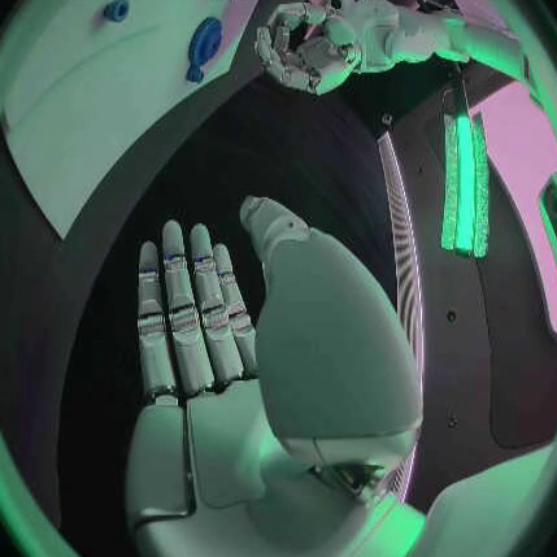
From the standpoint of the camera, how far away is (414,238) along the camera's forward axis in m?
1.594

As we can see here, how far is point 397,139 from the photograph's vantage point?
1976mm

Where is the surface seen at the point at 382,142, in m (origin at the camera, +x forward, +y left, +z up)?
(2.312, -1.774, 1.847)

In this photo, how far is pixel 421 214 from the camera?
1.549 m

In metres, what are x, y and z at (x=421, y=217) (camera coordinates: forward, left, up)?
(1.547, -1.624, 0.547)

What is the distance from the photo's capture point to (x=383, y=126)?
221.6 centimetres

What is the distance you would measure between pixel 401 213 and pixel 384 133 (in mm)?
1440

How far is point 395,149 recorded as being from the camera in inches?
79.67

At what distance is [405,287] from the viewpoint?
1583mm

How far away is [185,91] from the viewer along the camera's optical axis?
0.605ft

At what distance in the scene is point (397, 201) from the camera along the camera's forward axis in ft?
6.222

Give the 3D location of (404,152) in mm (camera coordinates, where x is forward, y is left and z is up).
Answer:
(1851, -1797, 1423)

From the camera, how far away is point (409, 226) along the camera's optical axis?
1.684m
